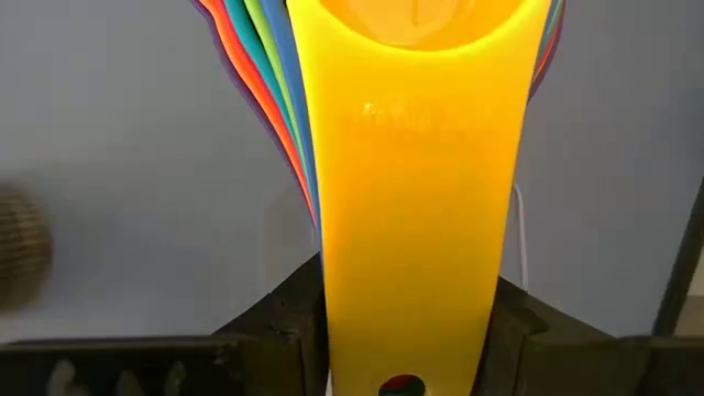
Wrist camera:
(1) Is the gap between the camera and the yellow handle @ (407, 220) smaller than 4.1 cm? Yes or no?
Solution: No
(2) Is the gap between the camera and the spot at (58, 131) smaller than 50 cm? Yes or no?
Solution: Yes
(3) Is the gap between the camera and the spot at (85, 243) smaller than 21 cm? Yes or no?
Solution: No
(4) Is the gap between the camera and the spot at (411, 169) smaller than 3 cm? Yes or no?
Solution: No
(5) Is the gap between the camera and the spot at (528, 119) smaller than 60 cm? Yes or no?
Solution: Yes
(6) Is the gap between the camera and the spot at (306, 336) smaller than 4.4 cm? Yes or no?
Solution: No
